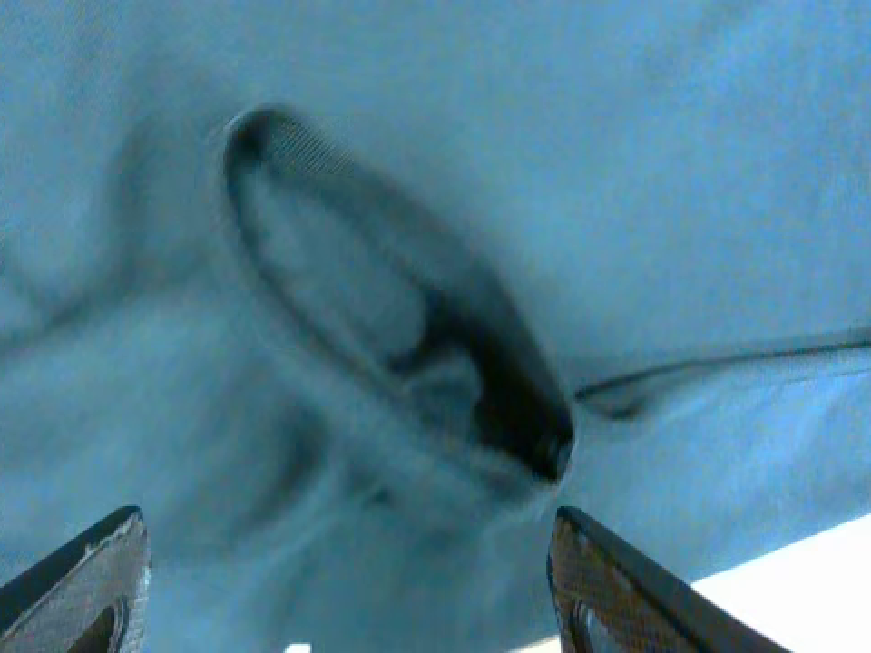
**Question:** Give the up/down error between the gripper's forward axis and the cloth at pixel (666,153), measured in the wrist camera view. I need it in inches.
**Answer:** up by 1.2

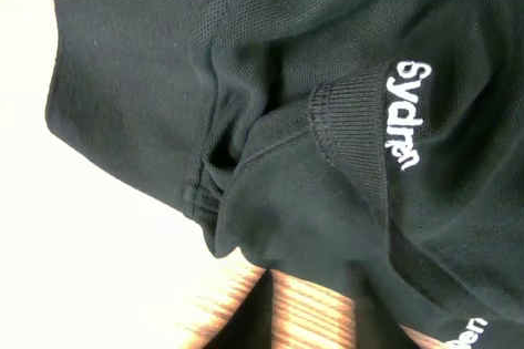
**Question:** Give the up/down error between the gripper's forward axis and the dark fabric at pixel (388,109), measured in the wrist camera view. I need it in inches.
**Answer:** up by 1.4

